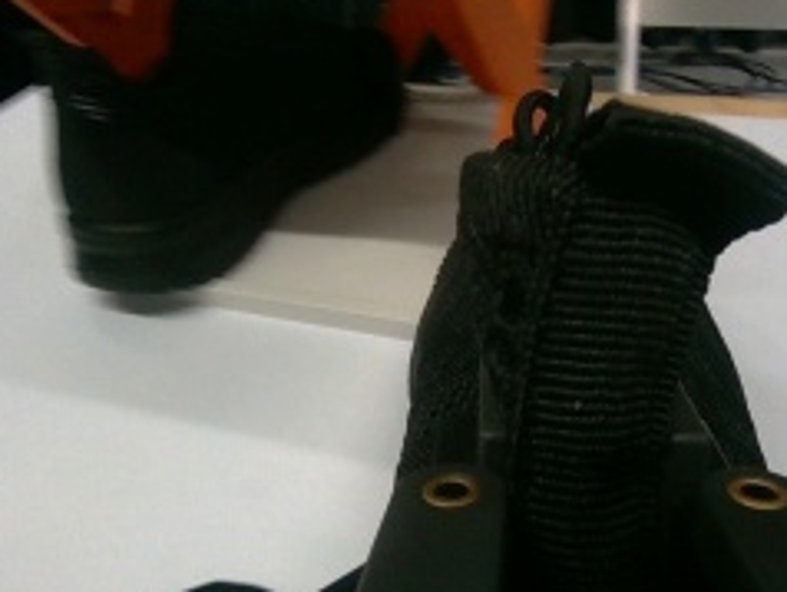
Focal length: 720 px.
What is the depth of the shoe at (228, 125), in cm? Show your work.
True size ≈ 13.0 cm
Edges: (208, 10), (251, 248)
Apparent size = √((251 − 208)² + (248 − 10)²) = 242 px
Depth = focal length × true size / apparent size = 720 × 13.0 / 242 = 38.7 cm
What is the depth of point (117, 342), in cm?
36.4
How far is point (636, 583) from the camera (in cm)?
8.9
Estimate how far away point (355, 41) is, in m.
0.466
